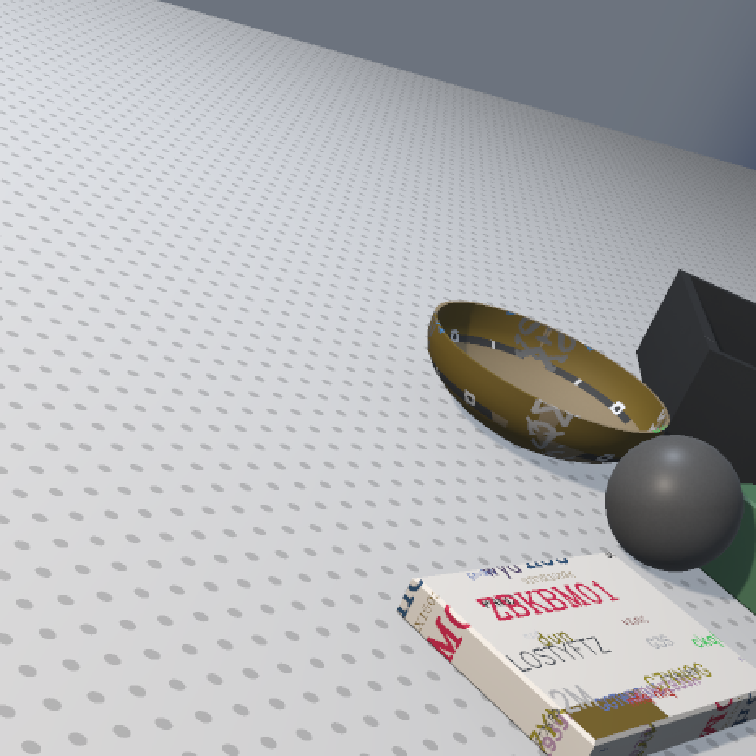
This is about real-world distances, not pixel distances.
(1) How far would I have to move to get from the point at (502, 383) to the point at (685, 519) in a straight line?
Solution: 68 millimeters.
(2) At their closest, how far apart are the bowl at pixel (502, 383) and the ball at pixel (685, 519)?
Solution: 12 millimeters.
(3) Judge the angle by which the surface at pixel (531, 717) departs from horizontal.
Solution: 90 degrees.
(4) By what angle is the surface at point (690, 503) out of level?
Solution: 66 degrees.
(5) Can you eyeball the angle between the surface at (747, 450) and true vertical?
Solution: 0 degrees.
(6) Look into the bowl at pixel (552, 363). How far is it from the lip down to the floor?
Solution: 22 millimeters.
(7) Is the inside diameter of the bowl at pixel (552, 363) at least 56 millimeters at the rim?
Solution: Yes.
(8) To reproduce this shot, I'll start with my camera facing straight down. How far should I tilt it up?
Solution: 71 degrees.
